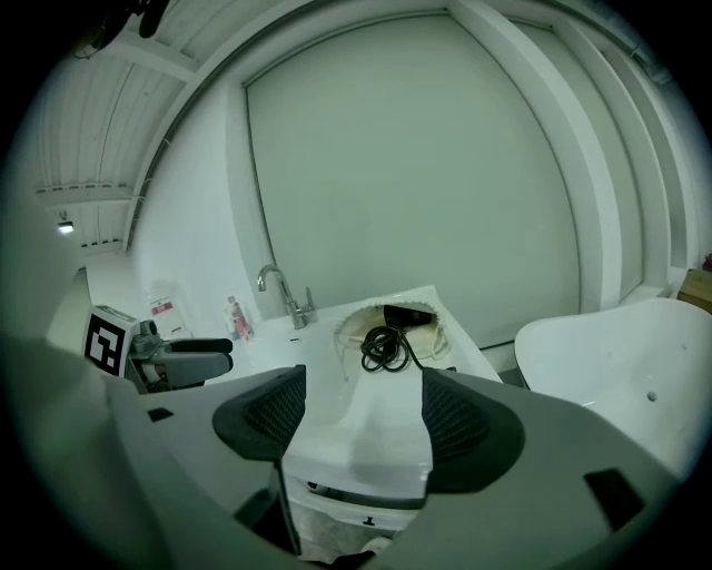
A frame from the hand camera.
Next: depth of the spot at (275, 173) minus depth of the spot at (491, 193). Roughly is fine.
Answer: approx. 8 inches
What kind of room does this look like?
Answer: It looks like a white bathroom or washroom area.
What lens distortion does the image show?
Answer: Strong fisheye distortion
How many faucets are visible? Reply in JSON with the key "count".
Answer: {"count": 1}
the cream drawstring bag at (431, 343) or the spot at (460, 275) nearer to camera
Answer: the cream drawstring bag at (431, 343)
